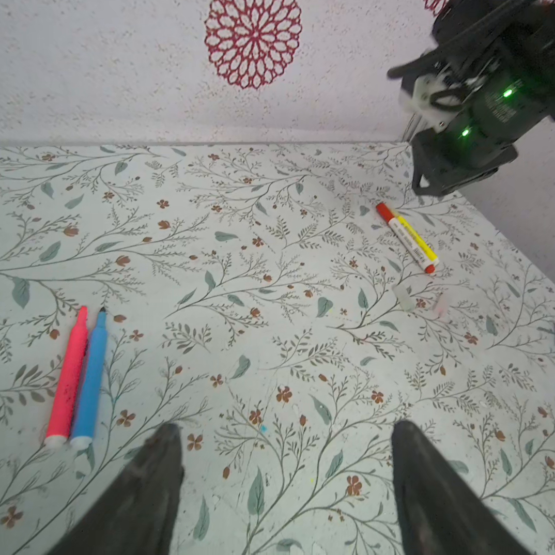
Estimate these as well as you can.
Estimate how much forward motion is left before the fingertips draw level with the blue pen at pixel (87, 411). No need to be exact.
Something like 14cm.
Do you need to move left to be aligned with the pink pen at pixel (59, 429)? (yes/no)
Yes
How far do I need to slide sideways to line up with the blue pen at pixel (87, 411)? No need to be exact.
17cm left.
Along the gripper's forward direction, how far do the fingertips have left to the pink pen at pixel (59, 429)? No need to be exact.
12cm forward.
